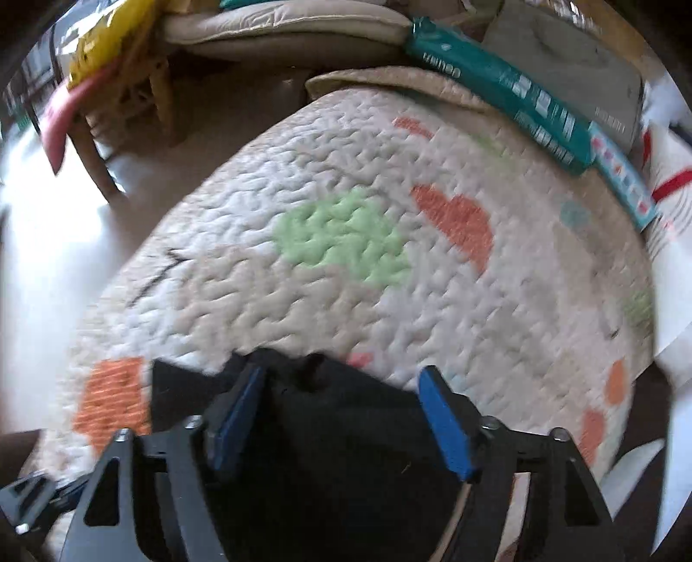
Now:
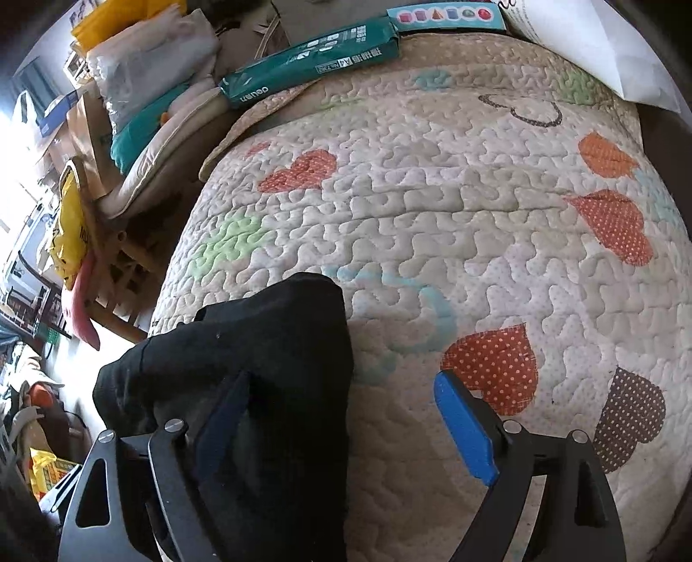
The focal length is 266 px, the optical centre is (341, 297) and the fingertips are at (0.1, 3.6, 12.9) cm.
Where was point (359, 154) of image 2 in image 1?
[510, 252]
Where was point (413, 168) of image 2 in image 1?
[541, 321]
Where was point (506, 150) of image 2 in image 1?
[583, 340]
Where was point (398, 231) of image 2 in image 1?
[505, 368]
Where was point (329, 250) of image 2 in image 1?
[456, 349]
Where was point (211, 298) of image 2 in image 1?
[308, 312]
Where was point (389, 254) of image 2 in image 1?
[491, 386]
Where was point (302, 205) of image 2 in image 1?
[455, 272]
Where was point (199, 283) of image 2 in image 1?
[291, 267]
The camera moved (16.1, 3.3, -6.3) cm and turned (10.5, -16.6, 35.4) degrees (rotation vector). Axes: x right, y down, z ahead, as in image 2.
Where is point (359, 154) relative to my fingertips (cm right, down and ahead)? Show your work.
Same point in image 1: (510, 252)
Lens distortion: too large to triangulate
Depth by eye ≈ 24.8 cm
Right of the camera ≈ 1.8 cm
Down from the camera ≈ -14.9 cm
From the fingertips = (right, down, depth) - fingertips = (1.8, -14.9, 24.8) - (0.1, 3.6, 12.9) = (1.7, -18.5, 11.9) cm
Between the fingers? no
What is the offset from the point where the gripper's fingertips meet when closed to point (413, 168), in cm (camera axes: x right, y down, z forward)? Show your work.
Same point in image 1: (541, 321)
Lens distortion: too large to triangulate
Depth by eye ≈ 21.5 cm
Right of the camera ≈ 6.5 cm
Down from the camera ≈ -11.7 cm
From the fingertips = (right, down, depth) - fingertips = (6.5, -11.7, 21.5) - (0.1, 3.6, 12.9) = (6.4, -15.3, 8.6) cm
Between the fingers? no
